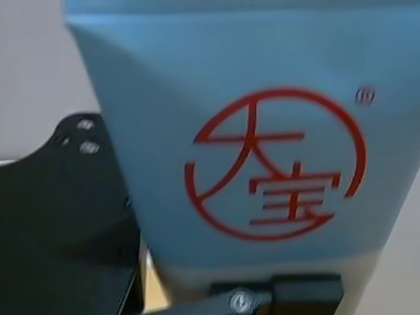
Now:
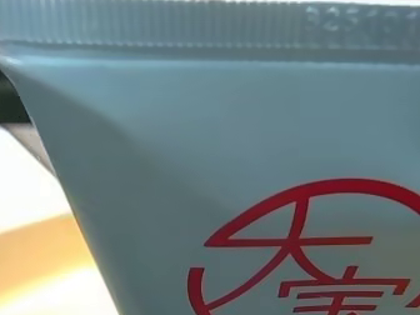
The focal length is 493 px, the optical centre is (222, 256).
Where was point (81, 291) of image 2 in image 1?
out of view
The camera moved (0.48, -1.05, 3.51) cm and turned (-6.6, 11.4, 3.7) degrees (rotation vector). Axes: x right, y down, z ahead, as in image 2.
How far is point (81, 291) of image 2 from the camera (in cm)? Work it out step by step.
Match in image 1: out of view, so can't triangulate
Estimated depth ≈ 47.2 cm
